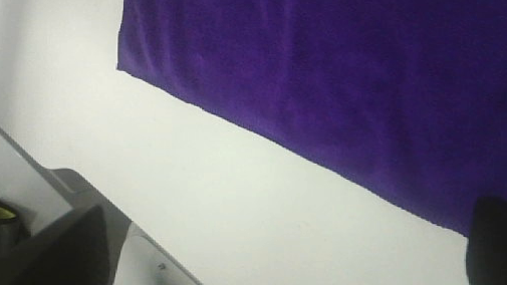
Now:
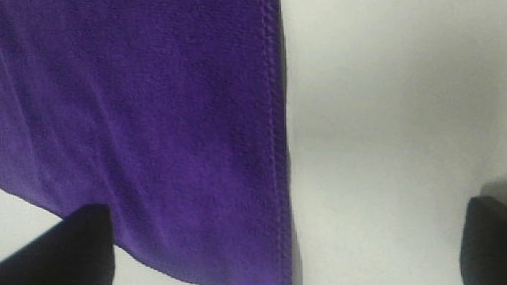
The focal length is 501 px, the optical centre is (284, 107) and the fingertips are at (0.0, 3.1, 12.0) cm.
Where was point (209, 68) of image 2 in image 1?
out of view
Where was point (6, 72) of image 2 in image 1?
[284, 9]
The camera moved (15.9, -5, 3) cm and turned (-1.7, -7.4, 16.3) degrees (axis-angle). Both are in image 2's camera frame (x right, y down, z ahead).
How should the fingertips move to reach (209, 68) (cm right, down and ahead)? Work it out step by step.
Same point in image 1: out of view, so can't triangulate
Estimated depth ≈ 16.3 cm
Right of the camera = (x - centre x) · depth / focal length = (209 - 284) · 16.3 / 501 = -2.4 cm
Down from the camera = (y - centre y) · depth / focal length = (68 - 107) · 16.3 / 501 = -1.3 cm
Offset = (right, down, depth) - fingertips = (-2.4, -1.3, 16.3) - (0.0, 3.1, 12.0) = (-2.4, -4.4, 4.3) cm
Between the fingers? no
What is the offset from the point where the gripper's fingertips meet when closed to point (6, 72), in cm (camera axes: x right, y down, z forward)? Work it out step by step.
Same point in image 1: (284, 9)
Lens distortion: small
Without the rotation = (284, 9) rotated by (1.7, 7.4, -16.3) degrees = (318, -12)
Parallax in x = 318 - 6 = 312 px
Pixels from centre = 318 - 284 = 34 px
Depth = (focal length · move right - pixels from centre · move ahead) / parallax = (501 · 15.9 - 34 · 3) / 312 = (7965.9 - 102) / 312 = 7863.9 / 312 = 25.2 cm
Right of the camera ≈ -13.8 cm
Down from the camera ≈ -1.7 cm
Offset = (right, down, depth) - fingertips = (-13.8, -1.7, 25.2) - (0.0, 3.1, 12.0) = (-13.8, -4.8, 13.2) cm
Between the fingers? no
